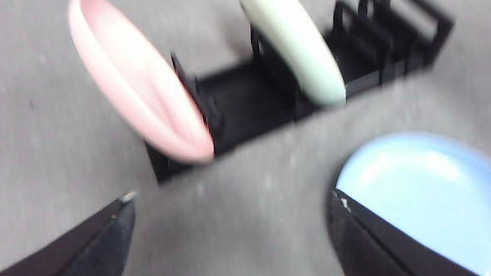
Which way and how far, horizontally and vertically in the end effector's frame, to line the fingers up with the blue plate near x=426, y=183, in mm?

Right 211 mm / down 146 mm.

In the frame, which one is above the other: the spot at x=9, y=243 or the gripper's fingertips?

The gripper's fingertips.

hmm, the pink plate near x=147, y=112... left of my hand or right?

Left.

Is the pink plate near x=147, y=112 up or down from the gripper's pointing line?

Down.

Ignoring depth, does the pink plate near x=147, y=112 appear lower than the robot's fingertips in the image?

No.

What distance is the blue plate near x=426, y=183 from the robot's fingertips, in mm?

Approximately 362 mm.

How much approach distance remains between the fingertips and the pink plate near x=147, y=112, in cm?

Approximately 17.0 cm.

